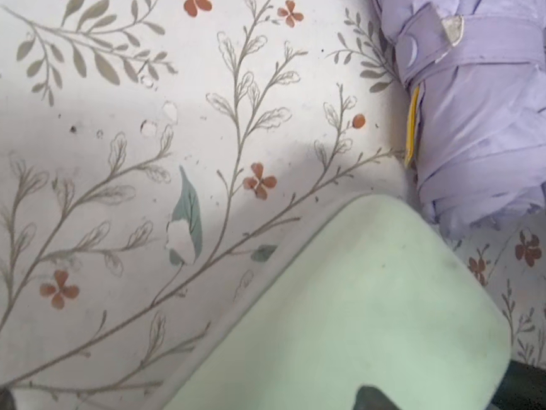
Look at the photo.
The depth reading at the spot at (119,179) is 0.147 m.
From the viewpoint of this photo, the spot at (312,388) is 0.138 m away.
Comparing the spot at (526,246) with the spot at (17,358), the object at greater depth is the spot at (526,246).
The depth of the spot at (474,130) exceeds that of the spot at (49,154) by 0.035 m.
